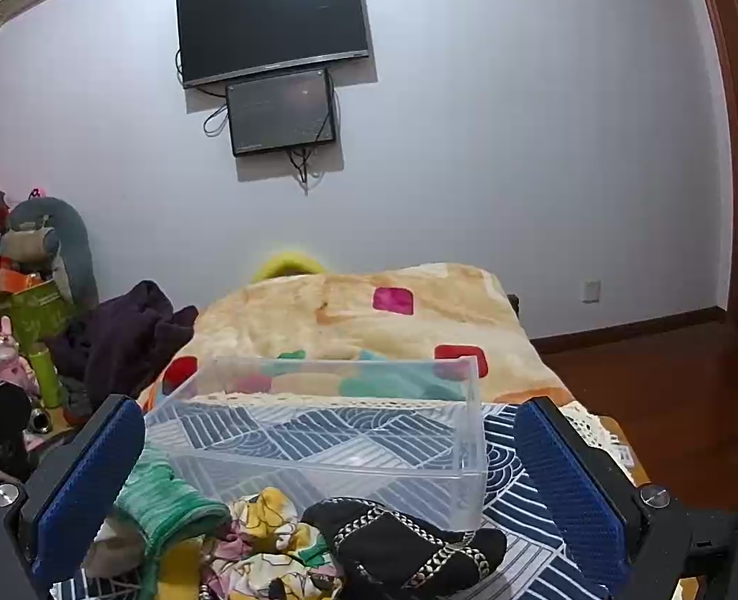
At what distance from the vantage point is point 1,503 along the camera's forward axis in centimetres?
5.6

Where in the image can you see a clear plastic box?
(340, 435)

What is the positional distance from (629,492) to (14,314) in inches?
70.01

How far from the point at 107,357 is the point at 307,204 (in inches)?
40.45

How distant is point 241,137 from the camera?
1499mm

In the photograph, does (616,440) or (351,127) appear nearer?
(616,440)

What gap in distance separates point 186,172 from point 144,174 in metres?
0.190

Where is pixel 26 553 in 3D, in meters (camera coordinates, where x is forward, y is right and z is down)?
(0.053, -0.060, 0.048)

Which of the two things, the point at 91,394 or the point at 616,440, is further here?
the point at 91,394

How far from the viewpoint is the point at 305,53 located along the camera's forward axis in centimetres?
142.1

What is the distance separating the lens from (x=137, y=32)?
1.410 m

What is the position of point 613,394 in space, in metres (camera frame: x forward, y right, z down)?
(1.456, 0.922, 0.359)

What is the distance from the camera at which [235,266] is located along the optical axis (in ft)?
5.617

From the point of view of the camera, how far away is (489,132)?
157.4 cm

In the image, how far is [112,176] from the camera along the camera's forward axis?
158.4 centimetres

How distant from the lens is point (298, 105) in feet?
4.824

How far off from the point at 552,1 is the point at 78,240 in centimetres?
222.3

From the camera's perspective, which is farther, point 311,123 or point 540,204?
point 540,204
